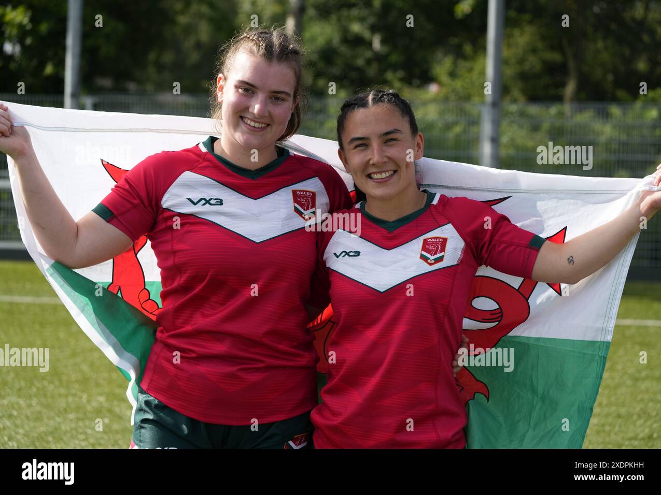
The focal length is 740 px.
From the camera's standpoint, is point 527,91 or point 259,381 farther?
point 527,91

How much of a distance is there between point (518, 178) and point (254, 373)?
1.54 meters

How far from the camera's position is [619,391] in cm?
600

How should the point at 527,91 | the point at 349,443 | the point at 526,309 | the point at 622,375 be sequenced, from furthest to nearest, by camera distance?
the point at 527,91, the point at 622,375, the point at 526,309, the point at 349,443

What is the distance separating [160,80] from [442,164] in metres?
33.9

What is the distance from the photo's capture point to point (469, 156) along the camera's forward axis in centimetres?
1263

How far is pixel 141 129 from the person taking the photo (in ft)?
11.5

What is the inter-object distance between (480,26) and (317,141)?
24.3m

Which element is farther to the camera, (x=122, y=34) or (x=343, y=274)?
(x=122, y=34)

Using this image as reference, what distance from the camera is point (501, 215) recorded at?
117 inches

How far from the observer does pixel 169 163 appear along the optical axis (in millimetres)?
2904

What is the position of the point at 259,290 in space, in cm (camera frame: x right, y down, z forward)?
(-26, 16, 275)

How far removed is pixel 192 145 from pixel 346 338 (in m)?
1.33

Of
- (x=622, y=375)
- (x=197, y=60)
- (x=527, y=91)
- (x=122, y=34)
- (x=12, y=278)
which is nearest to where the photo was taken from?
(x=622, y=375)

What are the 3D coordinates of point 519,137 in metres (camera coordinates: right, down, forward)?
(3.24, -1.88, 12.72)

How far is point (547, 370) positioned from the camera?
331 cm

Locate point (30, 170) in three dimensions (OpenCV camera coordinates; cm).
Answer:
(-110, -28, 272)

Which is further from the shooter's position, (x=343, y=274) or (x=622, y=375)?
(x=622, y=375)

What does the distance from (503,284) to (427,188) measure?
0.57 m

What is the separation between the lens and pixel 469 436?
121 inches

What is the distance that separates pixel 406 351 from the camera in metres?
2.70

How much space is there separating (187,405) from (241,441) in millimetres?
240

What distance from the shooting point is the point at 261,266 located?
9.01 ft
